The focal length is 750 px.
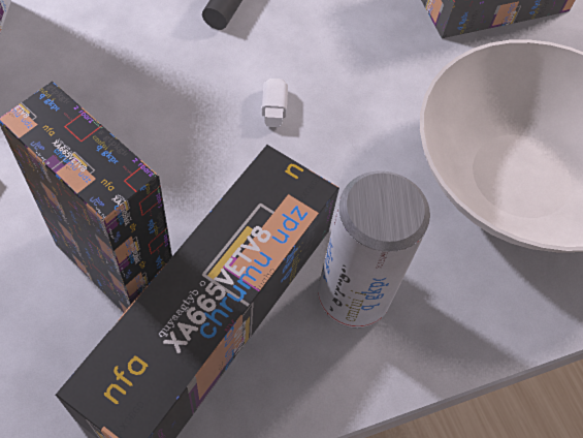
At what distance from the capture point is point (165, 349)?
1.482 ft

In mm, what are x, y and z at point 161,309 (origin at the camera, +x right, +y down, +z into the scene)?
(-81, 56, 464)

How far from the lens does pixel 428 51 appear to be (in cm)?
66.6

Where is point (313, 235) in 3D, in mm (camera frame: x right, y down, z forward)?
(15, 11, 525)

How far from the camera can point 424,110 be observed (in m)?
0.562

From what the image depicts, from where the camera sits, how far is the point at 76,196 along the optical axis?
393 millimetres

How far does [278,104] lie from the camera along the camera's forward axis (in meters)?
0.607

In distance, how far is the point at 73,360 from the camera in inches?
20.22

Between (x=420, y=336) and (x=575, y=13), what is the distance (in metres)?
0.359

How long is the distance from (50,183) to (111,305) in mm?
141

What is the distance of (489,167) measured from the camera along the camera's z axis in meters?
0.607

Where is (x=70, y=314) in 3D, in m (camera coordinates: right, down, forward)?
(-0.158, 0.068, 0.529)

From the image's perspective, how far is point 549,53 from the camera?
0.605 metres

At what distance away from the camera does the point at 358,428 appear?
1.661 feet
